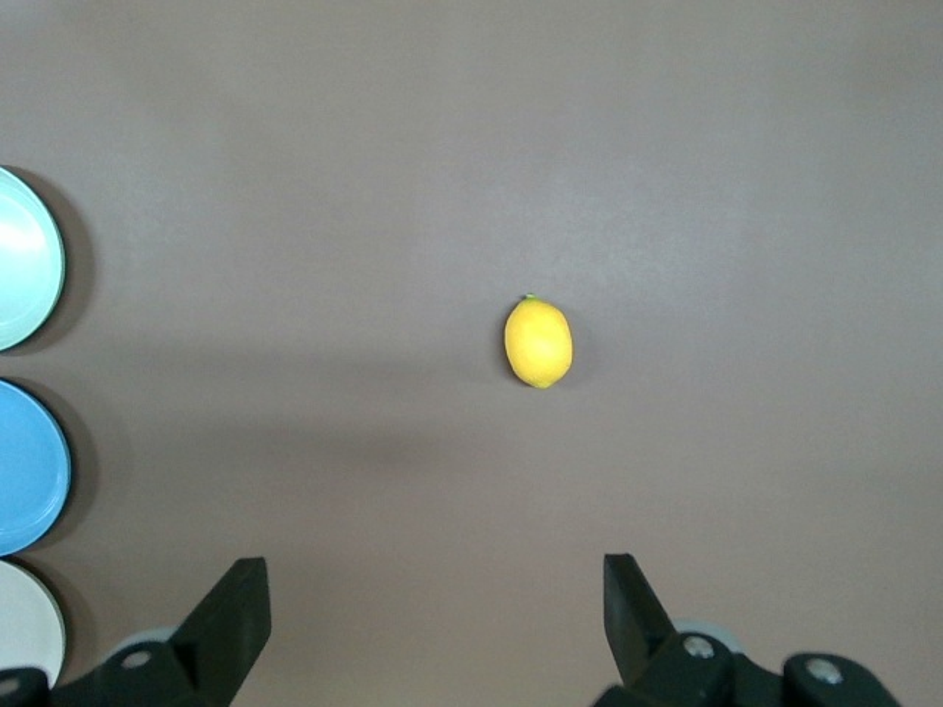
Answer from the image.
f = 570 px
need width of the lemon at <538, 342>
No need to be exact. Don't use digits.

eight centimetres

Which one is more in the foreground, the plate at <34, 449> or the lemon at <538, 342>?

the lemon

